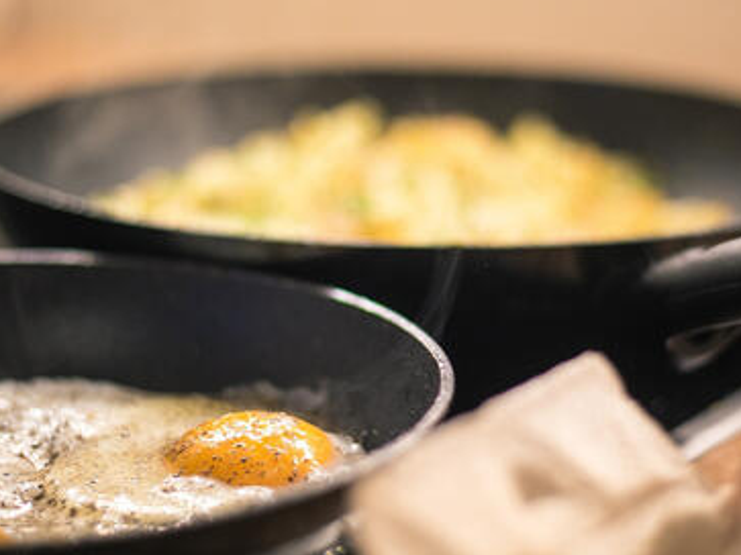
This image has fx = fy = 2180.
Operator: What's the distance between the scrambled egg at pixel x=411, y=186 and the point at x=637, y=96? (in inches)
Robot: ~5.1 in
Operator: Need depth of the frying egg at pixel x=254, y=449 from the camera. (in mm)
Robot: ~512 mm
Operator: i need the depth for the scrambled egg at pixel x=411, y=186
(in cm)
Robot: ~76.1 cm
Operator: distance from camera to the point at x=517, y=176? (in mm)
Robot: ~799 mm
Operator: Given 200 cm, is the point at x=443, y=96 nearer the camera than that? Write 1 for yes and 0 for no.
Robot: 1
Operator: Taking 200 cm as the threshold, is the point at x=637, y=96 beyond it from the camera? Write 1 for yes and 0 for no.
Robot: 0
